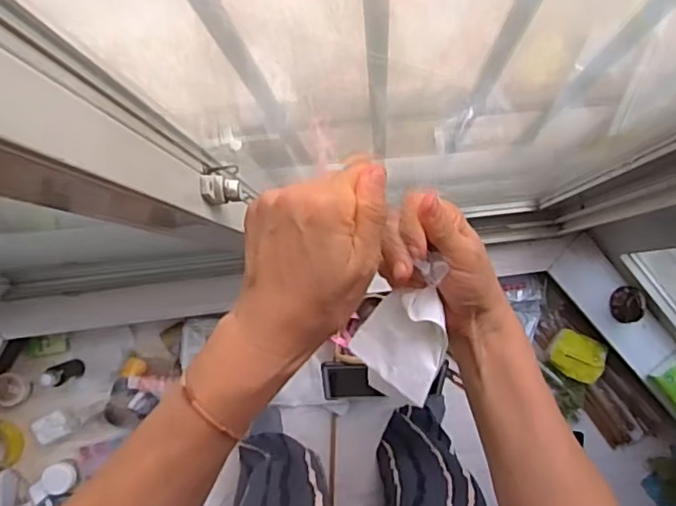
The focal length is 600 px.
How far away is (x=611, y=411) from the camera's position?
131.9 cm

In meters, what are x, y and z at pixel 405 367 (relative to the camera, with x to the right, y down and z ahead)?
(0.048, 0.078, 0.408)

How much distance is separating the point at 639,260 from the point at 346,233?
109.3 cm

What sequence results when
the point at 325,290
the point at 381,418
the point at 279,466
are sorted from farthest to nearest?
1. the point at 381,418
2. the point at 279,466
3. the point at 325,290

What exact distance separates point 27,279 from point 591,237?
1181mm

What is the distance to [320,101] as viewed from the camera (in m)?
1.297

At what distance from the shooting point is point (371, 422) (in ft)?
4.464

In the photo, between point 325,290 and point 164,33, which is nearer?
point 325,290

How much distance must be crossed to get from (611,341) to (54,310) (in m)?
1.203

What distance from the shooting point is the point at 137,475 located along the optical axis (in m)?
0.330

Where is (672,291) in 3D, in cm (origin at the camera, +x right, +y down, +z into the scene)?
(72.2, 8.3, 120.8)

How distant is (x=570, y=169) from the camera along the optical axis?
1.229 metres

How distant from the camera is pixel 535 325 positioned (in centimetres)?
134.8

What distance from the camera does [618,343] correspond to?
4.165ft

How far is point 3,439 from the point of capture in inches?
55.09

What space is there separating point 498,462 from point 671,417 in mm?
1105

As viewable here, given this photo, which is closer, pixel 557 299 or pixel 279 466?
pixel 279 466

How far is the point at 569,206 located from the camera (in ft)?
3.777

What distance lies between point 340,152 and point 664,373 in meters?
0.848

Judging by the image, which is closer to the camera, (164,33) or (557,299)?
(164,33)

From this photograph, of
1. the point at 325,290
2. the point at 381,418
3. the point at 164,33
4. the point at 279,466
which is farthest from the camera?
the point at 381,418

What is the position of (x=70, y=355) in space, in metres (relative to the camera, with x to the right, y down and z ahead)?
(-0.572, 0.225, 1.412)

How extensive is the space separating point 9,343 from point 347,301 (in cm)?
126.5
